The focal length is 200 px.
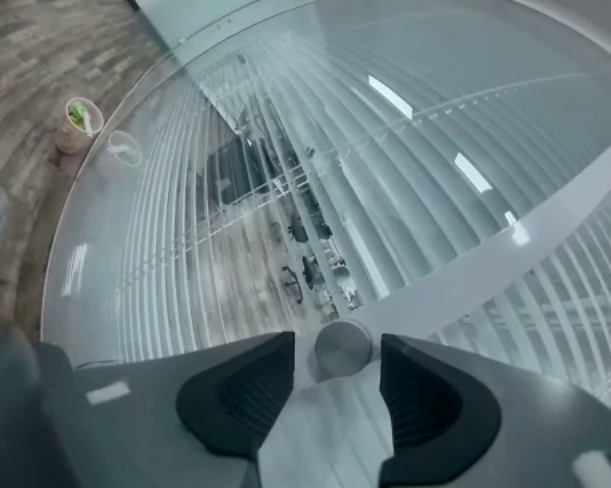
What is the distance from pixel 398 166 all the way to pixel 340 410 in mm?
201

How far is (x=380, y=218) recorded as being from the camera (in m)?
0.15

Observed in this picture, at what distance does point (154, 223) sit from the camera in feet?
0.91

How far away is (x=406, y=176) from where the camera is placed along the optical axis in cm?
15.9

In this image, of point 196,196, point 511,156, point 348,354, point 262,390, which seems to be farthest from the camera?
point 196,196

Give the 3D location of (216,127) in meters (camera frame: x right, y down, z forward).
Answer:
(-0.158, -0.198, 0.314)

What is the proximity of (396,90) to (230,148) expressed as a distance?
0.783 ft

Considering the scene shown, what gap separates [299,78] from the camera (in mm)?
291

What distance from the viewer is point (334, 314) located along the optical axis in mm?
142

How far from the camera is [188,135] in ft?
1.13

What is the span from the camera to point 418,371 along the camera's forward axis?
0.188 ft

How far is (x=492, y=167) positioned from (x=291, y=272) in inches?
8.12

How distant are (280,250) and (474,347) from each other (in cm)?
16.5

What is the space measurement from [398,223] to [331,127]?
14.4 centimetres

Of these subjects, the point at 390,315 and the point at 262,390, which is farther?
the point at 390,315

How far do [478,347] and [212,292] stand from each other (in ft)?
0.73

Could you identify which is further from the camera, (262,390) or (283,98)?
(283,98)

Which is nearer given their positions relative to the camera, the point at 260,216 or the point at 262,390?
the point at 262,390

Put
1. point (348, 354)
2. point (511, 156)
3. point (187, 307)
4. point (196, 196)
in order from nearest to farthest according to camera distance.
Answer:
point (348, 354) → point (511, 156) → point (187, 307) → point (196, 196)

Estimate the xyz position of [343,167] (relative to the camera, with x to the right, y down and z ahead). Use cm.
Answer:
(3.6, -7.5, 18.7)

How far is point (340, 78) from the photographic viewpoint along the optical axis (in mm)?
250

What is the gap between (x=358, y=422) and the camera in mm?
102

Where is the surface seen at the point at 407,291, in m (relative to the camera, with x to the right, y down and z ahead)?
(0.059, 0.028, 0.106)
